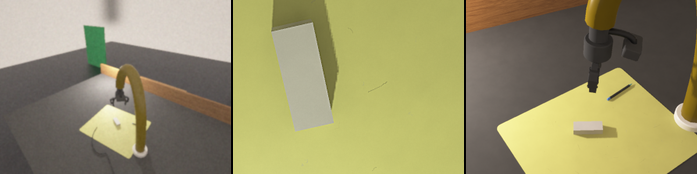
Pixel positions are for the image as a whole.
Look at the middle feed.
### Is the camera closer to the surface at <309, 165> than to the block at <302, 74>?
no

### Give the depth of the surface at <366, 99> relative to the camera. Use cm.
Roughly 29.3cm from the viewpoint.

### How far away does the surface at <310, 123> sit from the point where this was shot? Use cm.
27.2cm.

